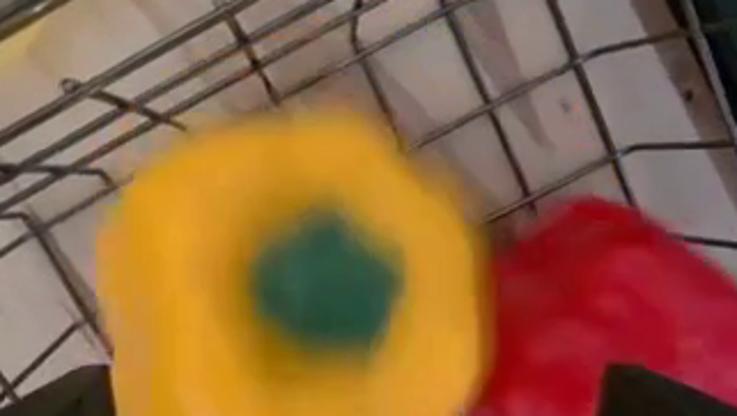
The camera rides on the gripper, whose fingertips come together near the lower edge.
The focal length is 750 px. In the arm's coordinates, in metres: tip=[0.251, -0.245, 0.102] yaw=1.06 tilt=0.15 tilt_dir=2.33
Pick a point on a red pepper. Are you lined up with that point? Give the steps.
Red pepper: pixel (609, 299)
Where the gripper would land: (343, 347)
Error right in the image: about 0.056 m
Error up in the image: about 0.004 m
Image right, in the arm's axes = (cos(yaw), sin(yaw)) = (cos(1.06), sin(1.06)) = (0.489, 0.872)
Image up, in the arm's axes = (-sin(yaw), cos(yaw)) = (-0.872, 0.489)
Move = error right * image right + error up * image up = 0.056 * (0.489, 0.872) + 0.004 * (-0.872, 0.489) = (0.024, 0.051) m
Goal = tip + move = (0.251, -0.245) + (0.024, 0.051) = (0.275, -0.194) m
Distance to move = sqrt(0.024^2 + 0.051^2) = 0.056 m
Lined up (within 0.02 m)? 0.056 >= 0.02, so no
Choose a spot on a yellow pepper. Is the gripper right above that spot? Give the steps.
Yellow pepper: pixel (292, 253)
Where the gripper would land: (343, 347)
Error right in the image: about -0.009 m
Error up in the image: about 0.017 m
Image right, in the arm's axes = (cos(yaw), sin(yaw)) = (cos(1.06), sin(1.06)) = (0.489, 0.872)
Image up, in the arm's axes = (-sin(yaw), cos(yaw)) = (-0.872, 0.489)
Move = error right * image right + error up * image up = -0.009 * (0.489, 0.872) + 0.017 * (-0.872, 0.489) = (-0.019, 0.000) m
Goal = tip + move = (0.251, -0.245) + (-0.019, 0.000) = (0.232, -0.245) m
Distance to move = sqrt((-0.019)^2 + 0.000^2) = 0.019 m
Lined up (within 0.02 m)? 0.019 < 0.02, so yes
